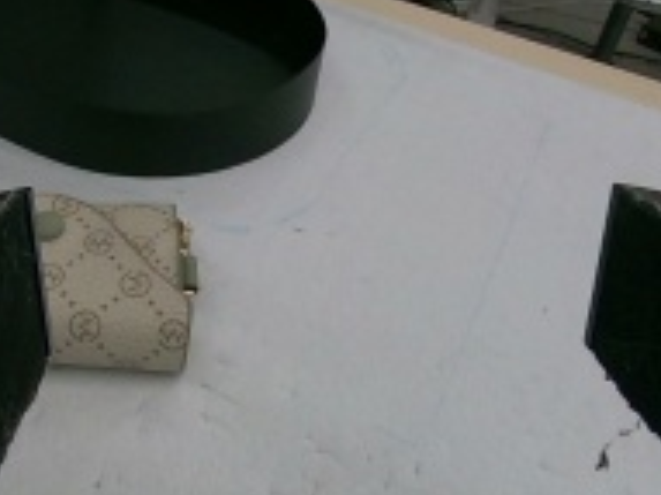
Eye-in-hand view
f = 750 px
Find the distance between the spot at pixel (323, 462) and the camera. Measure in meters.
0.211
Need to know if the spot at pixel (430, 81) is further from the camera than the spot at pixel (122, 95).
Yes
Tell me the distance between the camera and the spot at pixel (167, 15). Measure in meters.
0.381
camera to the spot at pixel (195, 444) distance pls
Measure in meters.
0.206
From where the camera sits, does the spot at pixel (81, 174) lie nearer than the spot at pixel (621, 493)?
No
dist the spot at pixel (430, 81) to the spot at pixel (621, 493)? Measure in meters.
0.224
